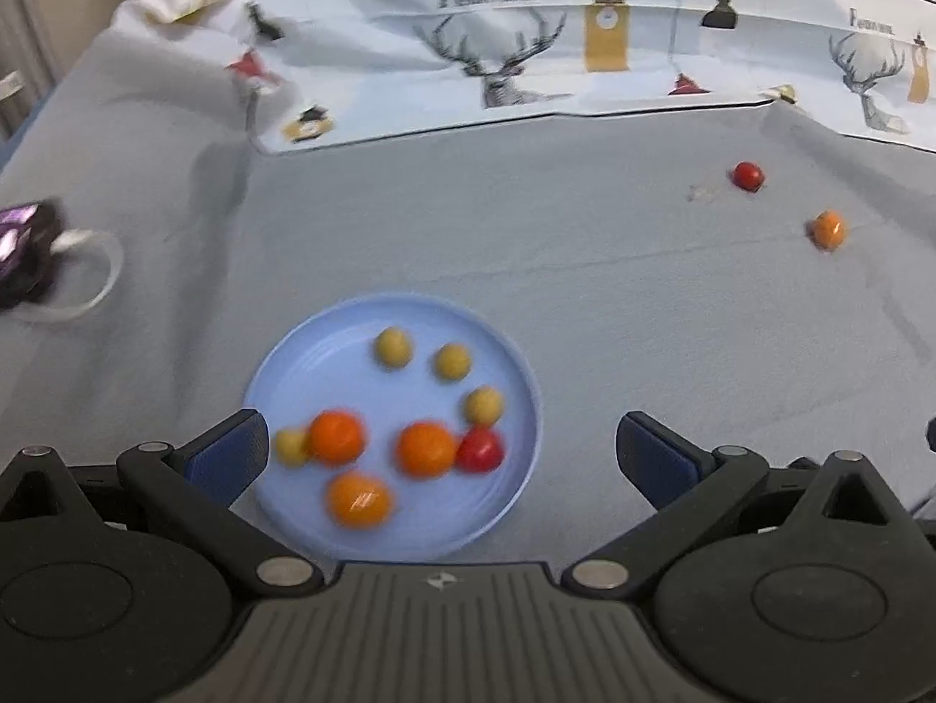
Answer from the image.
Would the left-right distance between the small orange at (335, 433) and the red cherry tomato at (479, 453) start shrinking if the small orange at (335, 433) rolled toward the left of the picture?

no

Which direction, right or left as seen in the image, should the red cherry tomato at (479, 453) be nudged to get it closer to the small orange at (335, 433)?

left

